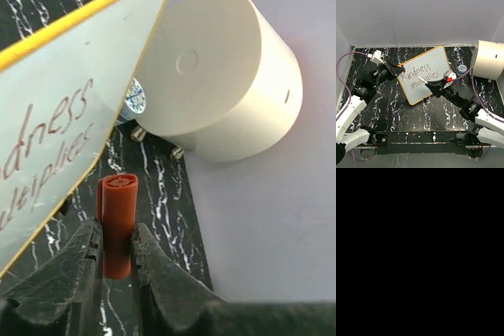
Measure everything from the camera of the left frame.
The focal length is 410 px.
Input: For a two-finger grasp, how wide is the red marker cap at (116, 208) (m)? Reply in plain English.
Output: 0.011 meters, roughly.
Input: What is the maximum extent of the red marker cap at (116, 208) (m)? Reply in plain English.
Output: Somewhere around 0.037 meters.
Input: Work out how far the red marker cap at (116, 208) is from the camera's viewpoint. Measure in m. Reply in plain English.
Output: Estimated at 0.131 meters.
